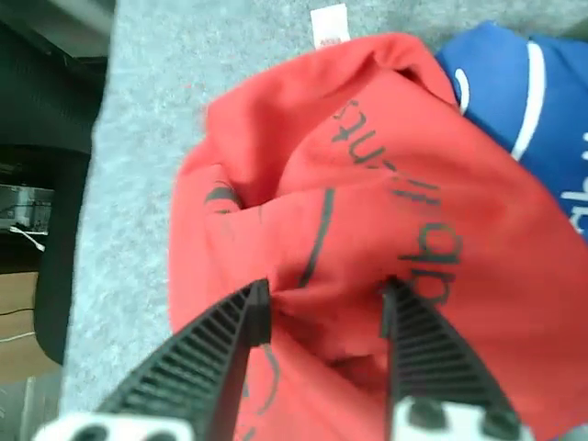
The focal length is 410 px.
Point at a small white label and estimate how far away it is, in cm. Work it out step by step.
Pixel: (331, 26)
Endpoints: (312, 29), (347, 22)
Size in pixels = √((347 − 312)² + (29 − 22)²) = 36 px
True size ≈ 2.0 cm
Depth = focal length × true size / size in pixels = 410 × 2.0 / 36 = 22.8 cm
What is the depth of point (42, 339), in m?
1.116
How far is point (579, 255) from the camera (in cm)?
13.5
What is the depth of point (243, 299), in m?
0.122
